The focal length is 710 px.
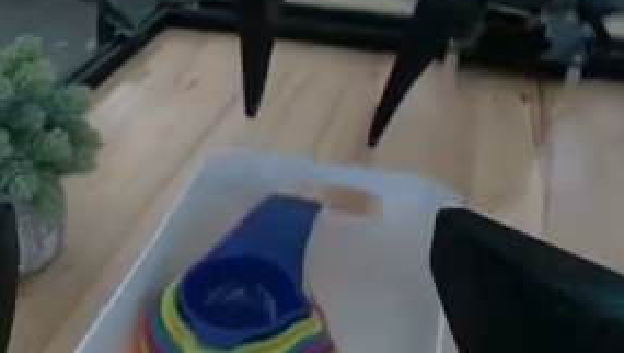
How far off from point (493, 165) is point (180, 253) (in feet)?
0.92

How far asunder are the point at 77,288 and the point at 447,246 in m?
0.34

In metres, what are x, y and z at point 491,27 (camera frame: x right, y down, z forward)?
(0.172, -0.148, 0.732)

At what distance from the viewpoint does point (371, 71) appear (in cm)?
69.0

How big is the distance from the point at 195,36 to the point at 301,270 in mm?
476

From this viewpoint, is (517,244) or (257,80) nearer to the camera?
(517,244)

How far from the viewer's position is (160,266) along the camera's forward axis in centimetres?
34.2

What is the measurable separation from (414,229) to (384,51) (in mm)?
354

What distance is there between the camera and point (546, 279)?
0.09 meters

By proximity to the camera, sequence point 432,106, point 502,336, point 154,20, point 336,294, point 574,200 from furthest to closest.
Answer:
1. point 154,20
2. point 432,106
3. point 574,200
4. point 336,294
5. point 502,336

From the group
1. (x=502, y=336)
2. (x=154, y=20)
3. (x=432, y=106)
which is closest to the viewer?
(x=502, y=336)

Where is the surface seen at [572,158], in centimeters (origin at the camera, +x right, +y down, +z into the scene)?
(19.0, -1.5, 57.3)

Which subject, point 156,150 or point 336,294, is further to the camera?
point 156,150

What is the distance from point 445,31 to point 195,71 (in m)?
0.37

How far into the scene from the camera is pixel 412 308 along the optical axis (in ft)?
1.38

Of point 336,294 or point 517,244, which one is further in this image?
point 336,294

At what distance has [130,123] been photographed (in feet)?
1.89

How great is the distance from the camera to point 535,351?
0.09 m

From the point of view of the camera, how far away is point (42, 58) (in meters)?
0.38

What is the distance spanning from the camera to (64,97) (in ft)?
1.26

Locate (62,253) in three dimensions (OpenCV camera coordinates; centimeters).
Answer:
(-15.6, 4.9, 43.0)

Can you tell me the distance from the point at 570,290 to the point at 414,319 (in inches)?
13.16

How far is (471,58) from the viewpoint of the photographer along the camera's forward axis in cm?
71.3
